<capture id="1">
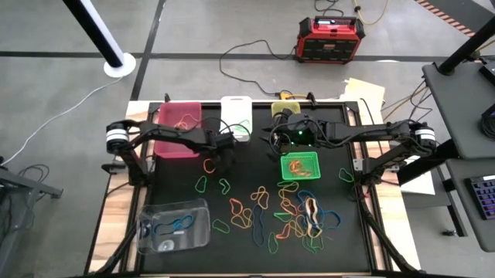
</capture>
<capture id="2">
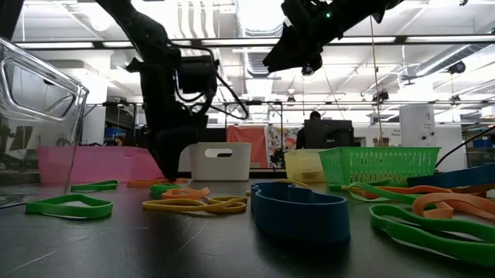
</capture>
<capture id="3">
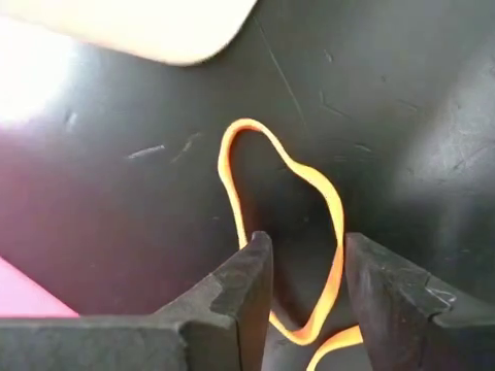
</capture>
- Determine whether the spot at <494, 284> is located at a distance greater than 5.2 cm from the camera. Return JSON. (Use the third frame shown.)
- {"value": true}
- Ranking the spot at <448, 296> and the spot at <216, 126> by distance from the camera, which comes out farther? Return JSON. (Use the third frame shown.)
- {"value": "spot at <216, 126>"}
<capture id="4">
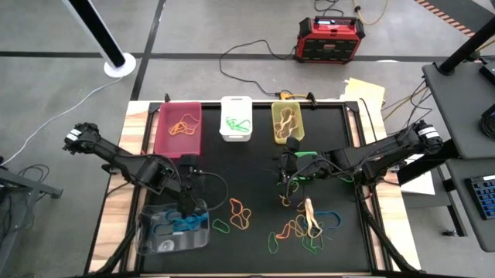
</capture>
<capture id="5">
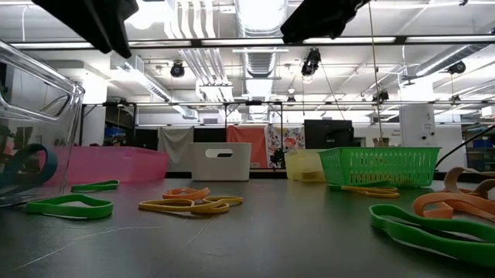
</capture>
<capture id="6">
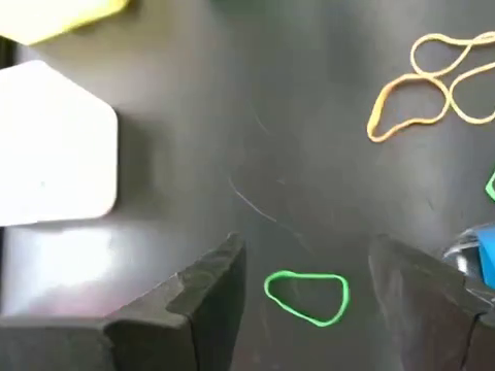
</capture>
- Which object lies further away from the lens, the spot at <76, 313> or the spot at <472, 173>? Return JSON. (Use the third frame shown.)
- {"value": "spot at <76, 313>"}
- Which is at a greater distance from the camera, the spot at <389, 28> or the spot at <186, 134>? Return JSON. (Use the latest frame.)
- {"value": "spot at <186, 134>"}
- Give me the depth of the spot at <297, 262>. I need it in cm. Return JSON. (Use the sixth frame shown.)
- {"value_cm": 27.9}
